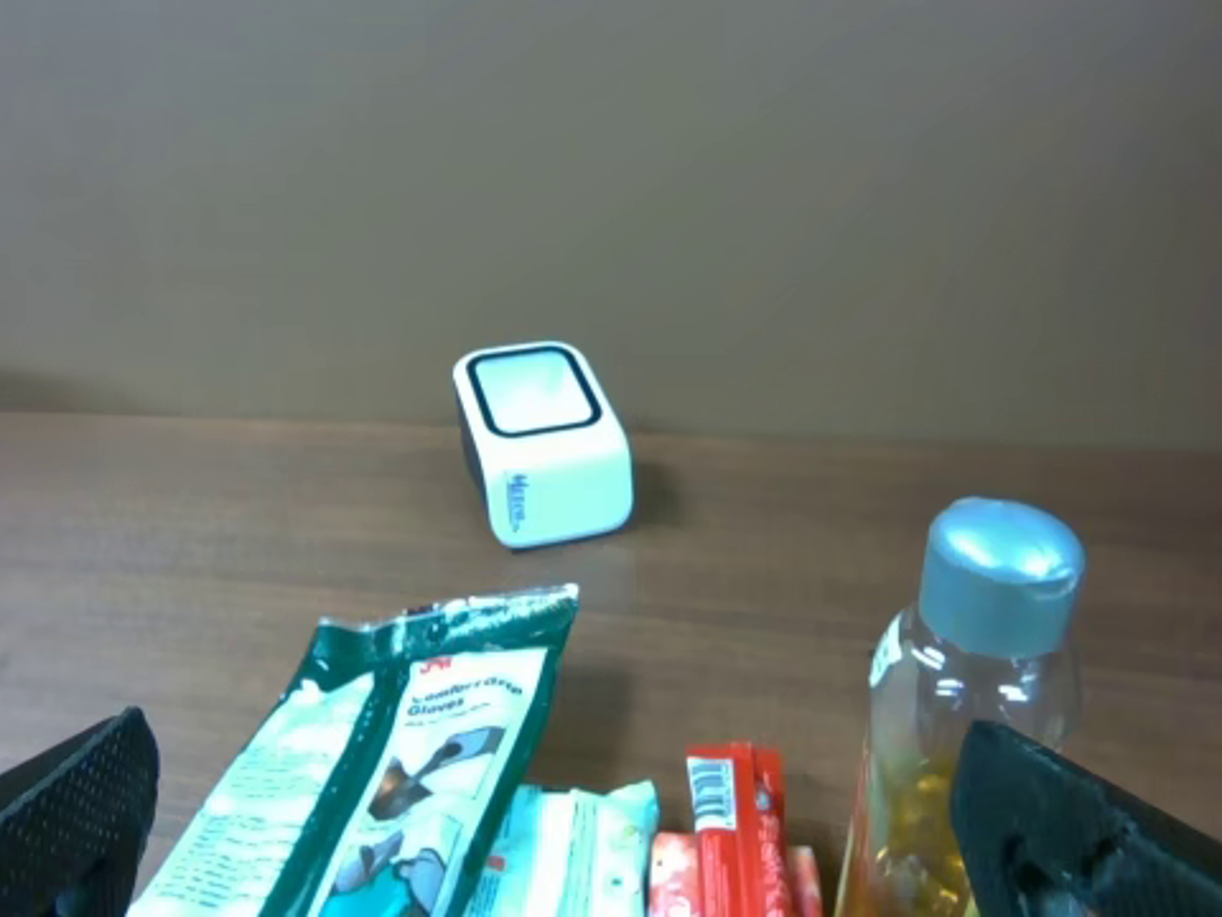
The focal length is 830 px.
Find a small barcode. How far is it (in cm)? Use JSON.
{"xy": [706, 773], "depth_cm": 28.7}
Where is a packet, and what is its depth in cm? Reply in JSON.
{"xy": [344, 824], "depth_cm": 29.2}
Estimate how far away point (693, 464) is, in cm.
58.2
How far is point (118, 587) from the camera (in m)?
0.475
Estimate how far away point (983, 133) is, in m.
0.503
